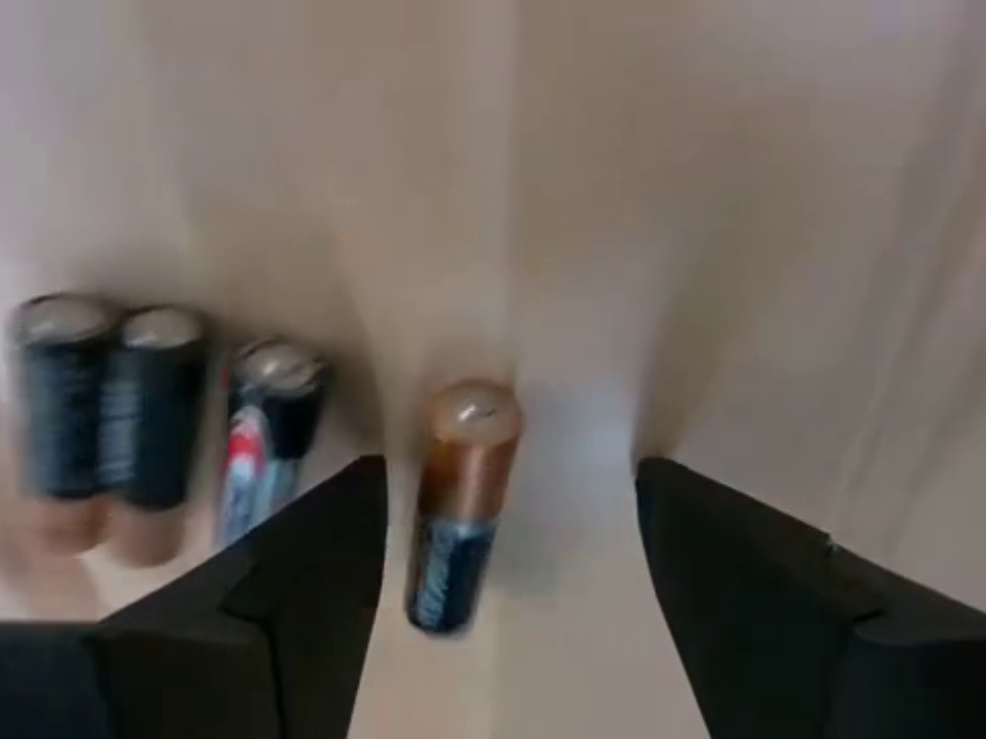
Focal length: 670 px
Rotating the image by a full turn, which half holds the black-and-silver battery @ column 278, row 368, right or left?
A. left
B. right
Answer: A
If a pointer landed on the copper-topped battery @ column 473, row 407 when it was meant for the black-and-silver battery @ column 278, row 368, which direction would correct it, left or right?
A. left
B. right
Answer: A
